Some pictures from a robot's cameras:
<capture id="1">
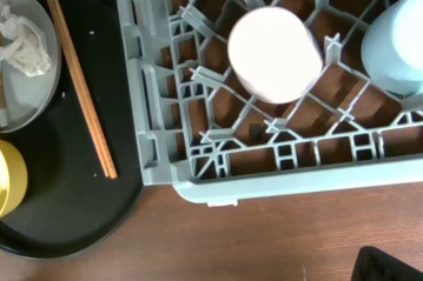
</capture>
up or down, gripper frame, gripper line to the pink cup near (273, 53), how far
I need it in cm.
0.3 cm up.
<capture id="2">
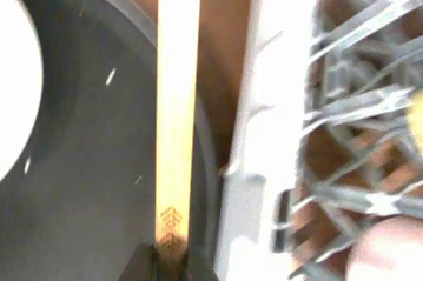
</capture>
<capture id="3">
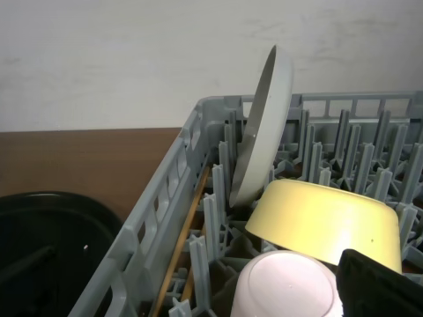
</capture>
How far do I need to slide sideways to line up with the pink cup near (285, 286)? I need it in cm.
4.7 cm right.
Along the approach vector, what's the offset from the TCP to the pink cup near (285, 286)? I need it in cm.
About 3.9 cm.
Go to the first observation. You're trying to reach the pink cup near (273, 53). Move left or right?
Right.
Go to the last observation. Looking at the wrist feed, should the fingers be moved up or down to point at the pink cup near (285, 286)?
Down.
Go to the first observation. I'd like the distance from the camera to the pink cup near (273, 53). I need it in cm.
About 27.6 cm.
